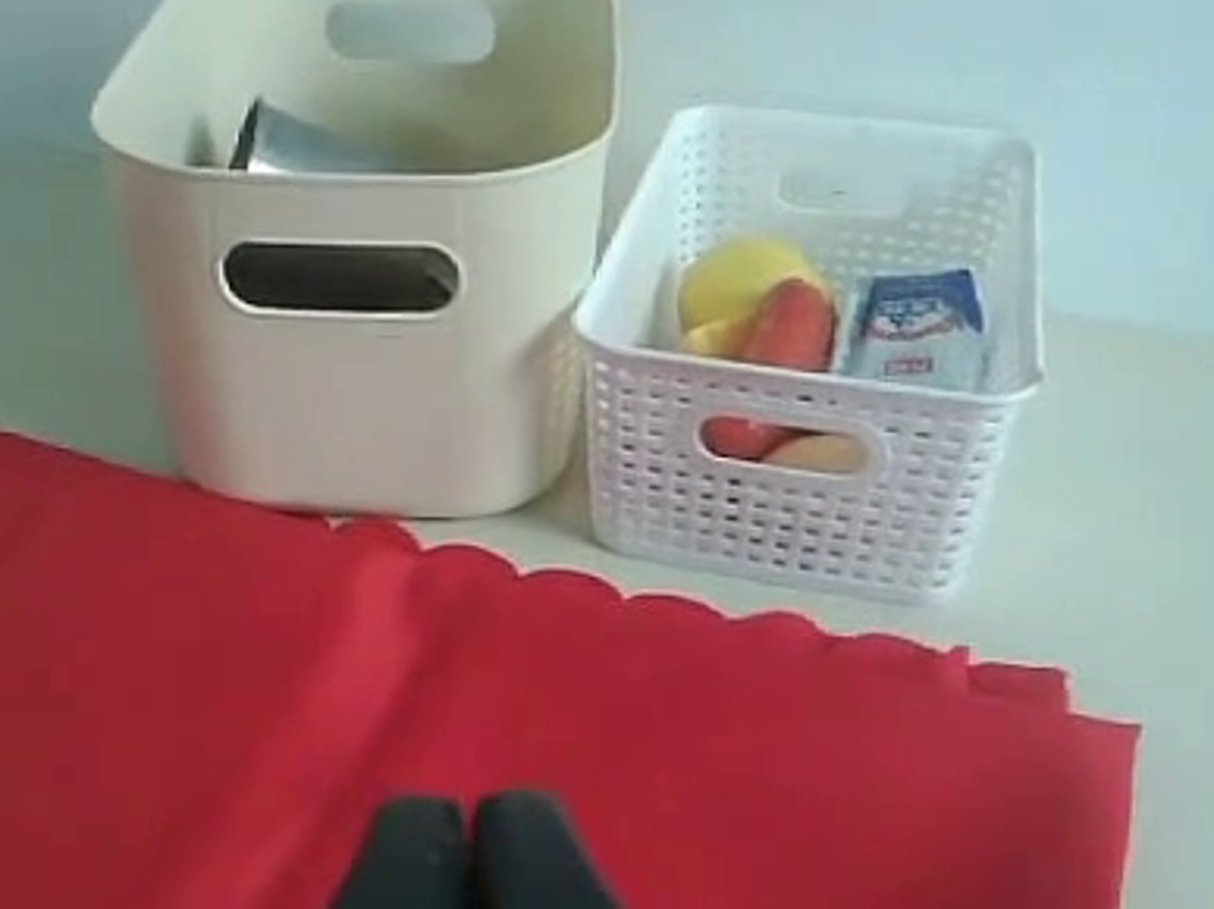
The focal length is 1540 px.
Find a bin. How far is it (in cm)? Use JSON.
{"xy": [362, 321], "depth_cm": 51.0}
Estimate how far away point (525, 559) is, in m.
0.55
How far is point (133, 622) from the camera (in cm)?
51.9
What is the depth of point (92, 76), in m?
0.83
